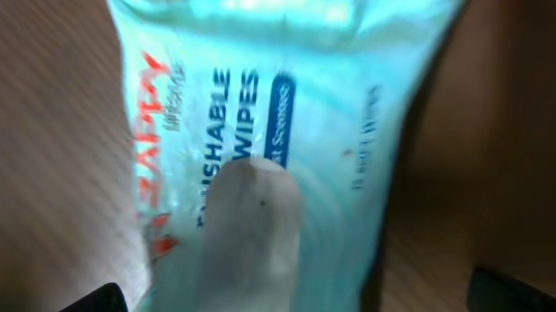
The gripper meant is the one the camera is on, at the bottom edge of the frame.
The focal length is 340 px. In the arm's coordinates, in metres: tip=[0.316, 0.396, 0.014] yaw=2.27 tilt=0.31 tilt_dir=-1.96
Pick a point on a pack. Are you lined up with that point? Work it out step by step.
Pack: pixel (268, 151)
Where the gripper would land: (290, 290)
Gap right in the image ≈ -0.006 m
Gap up in the image ≈ 0.042 m
Image right, in the arm's axes = (cos(yaw), sin(yaw)) = (cos(2.27), sin(2.27)) = (-0.644, 0.765)
Image up, in the arm's axes = (-sin(yaw), cos(yaw)) = (-0.765, -0.644)
Move = gap right * image right + gap up * image up = -0.006 * (-0.644, 0.765) + 0.042 * (-0.765, -0.644) = (-0.028, -0.032) m
New position = tip + move = (0.316, 0.396) + (-0.028, -0.032) = (0.288, 0.364) m
Distance to move = sqrt((-0.028)^2 + (-0.032)^2) = 0.043 m
Lined up (within 0.02 m)? 0.043 >= 0.02, so no
